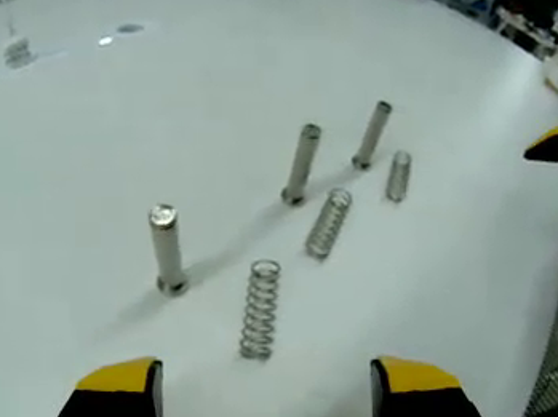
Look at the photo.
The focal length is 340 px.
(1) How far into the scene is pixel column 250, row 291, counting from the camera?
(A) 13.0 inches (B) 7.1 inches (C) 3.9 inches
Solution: B
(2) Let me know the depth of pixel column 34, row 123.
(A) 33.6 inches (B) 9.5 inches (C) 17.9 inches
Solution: B
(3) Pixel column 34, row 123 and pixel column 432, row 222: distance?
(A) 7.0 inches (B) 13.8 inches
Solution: B
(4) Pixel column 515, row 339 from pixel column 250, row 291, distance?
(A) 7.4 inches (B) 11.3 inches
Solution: A
